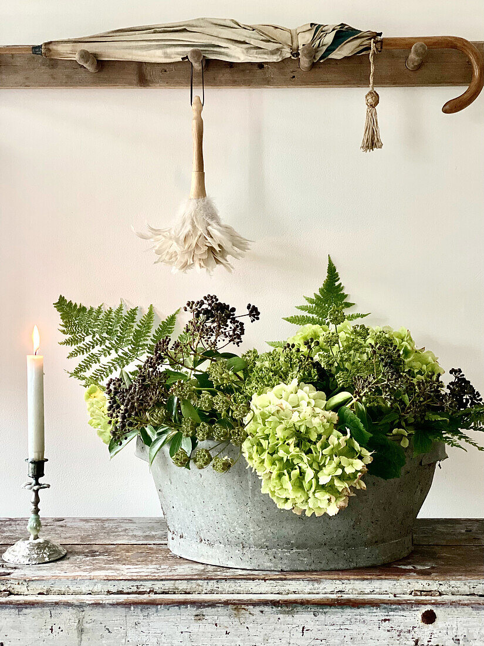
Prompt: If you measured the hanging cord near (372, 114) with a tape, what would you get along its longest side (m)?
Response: 0.21 m or so.

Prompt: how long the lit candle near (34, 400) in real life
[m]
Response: It's about 0.21 m long.

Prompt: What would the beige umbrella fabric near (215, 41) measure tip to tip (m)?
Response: That's around 0.63 m.

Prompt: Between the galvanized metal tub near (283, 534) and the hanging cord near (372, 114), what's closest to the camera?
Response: The galvanized metal tub is closer to the camera.

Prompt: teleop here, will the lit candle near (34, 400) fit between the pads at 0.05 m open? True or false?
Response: true

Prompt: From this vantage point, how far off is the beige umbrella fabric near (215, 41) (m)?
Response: Maybe 1.76 m.

